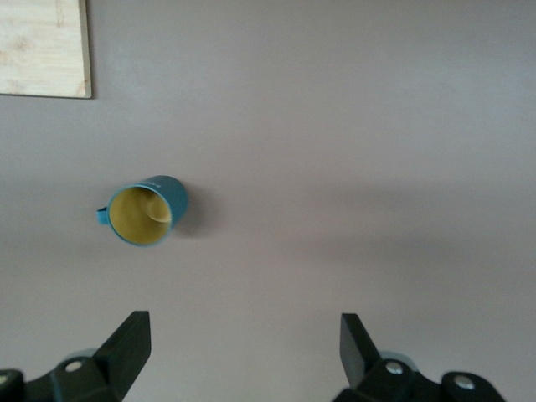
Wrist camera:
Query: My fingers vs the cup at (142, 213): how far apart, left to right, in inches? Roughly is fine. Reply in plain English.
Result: The left-right offset of the cup at (142, 213) with respect to the end effector is 7 inches to the left.
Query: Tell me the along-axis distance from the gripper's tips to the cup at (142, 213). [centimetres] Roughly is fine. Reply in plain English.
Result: Along where the gripper points, the separation between its tips and the cup at (142, 213) is 33 centimetres.
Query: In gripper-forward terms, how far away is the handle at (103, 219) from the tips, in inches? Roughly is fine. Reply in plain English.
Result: The approach-axis offset between the TCP and the handle at (103, 219) is 11 inches.
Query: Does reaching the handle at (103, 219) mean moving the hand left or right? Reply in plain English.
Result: For alignment with the handle at (103, 219), the direction of travel is left.
